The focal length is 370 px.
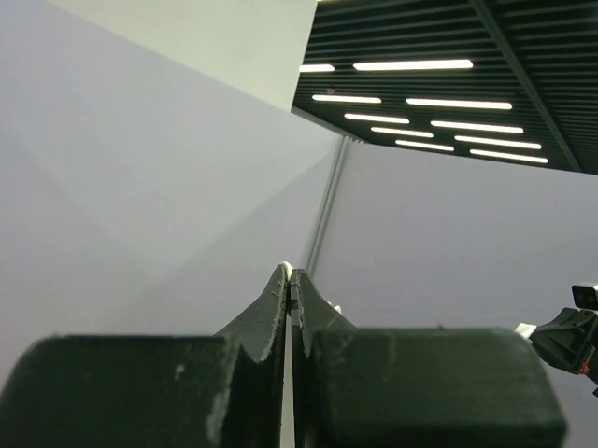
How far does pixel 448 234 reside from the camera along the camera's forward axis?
103.4 centimetres

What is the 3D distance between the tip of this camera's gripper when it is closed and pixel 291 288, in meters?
0.03

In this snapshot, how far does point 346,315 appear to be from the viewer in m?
1.25

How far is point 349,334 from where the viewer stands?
0.114ft

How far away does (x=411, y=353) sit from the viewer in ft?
0.11

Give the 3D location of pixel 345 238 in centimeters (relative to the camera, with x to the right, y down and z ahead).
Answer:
(15.6, 4.3, 126.8)

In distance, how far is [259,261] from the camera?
1.19m

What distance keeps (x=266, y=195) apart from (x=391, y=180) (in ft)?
1.30

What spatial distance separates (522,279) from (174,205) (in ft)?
2.92

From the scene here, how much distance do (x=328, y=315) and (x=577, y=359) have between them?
63.7 centimetres

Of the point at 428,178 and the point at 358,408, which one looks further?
the point at 428,178

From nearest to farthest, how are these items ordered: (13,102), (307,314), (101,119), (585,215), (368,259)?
1. (307,314)
2. (13,102)
3. (101,119)
4. (585,215)
5. (368,259)

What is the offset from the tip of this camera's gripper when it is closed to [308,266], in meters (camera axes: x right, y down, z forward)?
(0.036, 0.131, 1.204)

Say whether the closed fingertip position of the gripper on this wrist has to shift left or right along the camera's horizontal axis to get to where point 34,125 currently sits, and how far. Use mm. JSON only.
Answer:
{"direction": "left", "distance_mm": 495}

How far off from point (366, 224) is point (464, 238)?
1.037ft

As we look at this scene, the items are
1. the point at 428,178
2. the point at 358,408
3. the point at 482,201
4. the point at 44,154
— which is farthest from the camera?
the point at 428,178

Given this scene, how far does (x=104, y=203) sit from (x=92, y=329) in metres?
0.30

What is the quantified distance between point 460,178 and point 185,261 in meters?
0.79

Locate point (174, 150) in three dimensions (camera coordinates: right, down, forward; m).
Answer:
(-0.303, -0.182, 0.884)

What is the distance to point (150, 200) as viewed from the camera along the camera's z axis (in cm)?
87.9

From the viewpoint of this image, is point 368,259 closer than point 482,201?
No

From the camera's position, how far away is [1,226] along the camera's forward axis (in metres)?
0.69

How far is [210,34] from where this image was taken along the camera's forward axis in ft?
3.15

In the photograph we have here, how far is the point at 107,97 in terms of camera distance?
0.75 meters

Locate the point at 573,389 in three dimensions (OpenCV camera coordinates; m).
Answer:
(0.581, 0.348, 0.771)

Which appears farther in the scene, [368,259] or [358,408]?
[368,259]

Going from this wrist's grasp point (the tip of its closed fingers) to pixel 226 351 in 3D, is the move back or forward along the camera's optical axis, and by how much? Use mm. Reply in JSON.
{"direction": "back", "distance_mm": 116}
